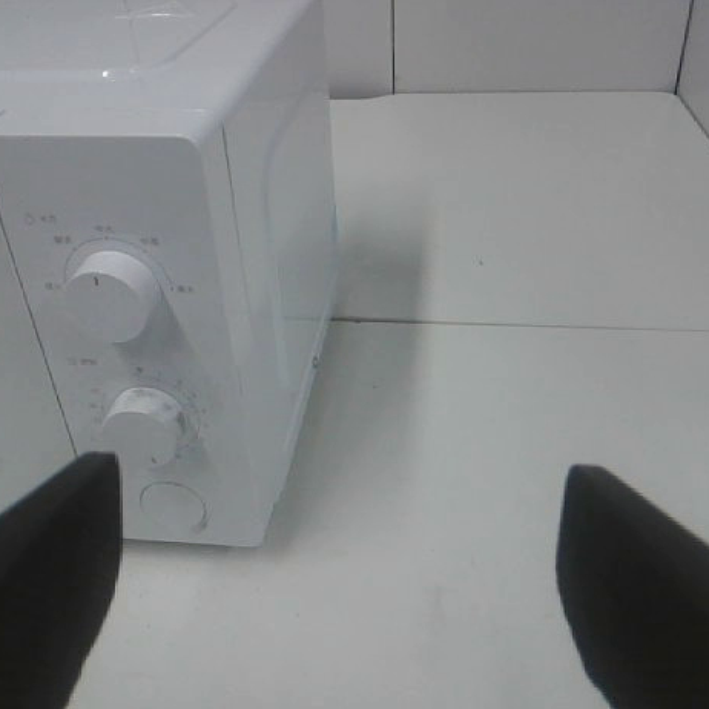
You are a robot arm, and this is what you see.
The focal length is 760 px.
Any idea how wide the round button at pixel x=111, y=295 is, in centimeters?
Measured across, the round button at pixel x=111, y=295 comes to 3.4 cm.
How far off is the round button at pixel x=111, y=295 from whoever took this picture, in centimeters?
From the viewpoint of this photo, the round button at pixel x=111, y=295 is 32.0 cm away.
